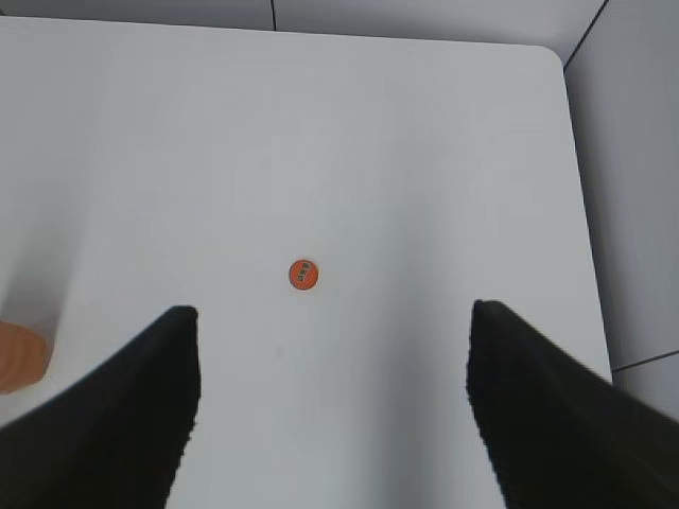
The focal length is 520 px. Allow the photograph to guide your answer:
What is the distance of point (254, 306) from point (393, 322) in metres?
0.139

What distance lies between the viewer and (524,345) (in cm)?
9.6

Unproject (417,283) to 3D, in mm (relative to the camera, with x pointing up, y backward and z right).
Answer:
(-50, -532, 77)

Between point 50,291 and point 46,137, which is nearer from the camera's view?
point 50,291

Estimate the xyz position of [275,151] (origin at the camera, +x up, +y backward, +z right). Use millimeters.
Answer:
(95, -589, -76)

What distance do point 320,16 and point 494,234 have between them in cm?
36.1

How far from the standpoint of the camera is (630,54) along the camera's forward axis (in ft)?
1.718

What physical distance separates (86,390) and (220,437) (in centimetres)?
42.9

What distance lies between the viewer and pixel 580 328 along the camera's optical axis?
0.517 metres

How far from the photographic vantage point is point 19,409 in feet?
1.575

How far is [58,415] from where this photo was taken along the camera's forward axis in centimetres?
7.5

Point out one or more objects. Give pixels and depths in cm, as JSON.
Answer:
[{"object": "bottle", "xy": [20, 358], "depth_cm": 45.3}, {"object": "cap", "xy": [302, 276], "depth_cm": 52.8}]

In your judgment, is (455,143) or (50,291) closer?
(50,291)

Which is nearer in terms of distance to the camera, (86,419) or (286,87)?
(86,419)

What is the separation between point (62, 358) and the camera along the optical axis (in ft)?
1.635

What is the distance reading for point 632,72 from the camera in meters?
0.518

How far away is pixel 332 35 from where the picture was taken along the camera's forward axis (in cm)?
65.7

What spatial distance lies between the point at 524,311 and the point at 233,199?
32.4 cm
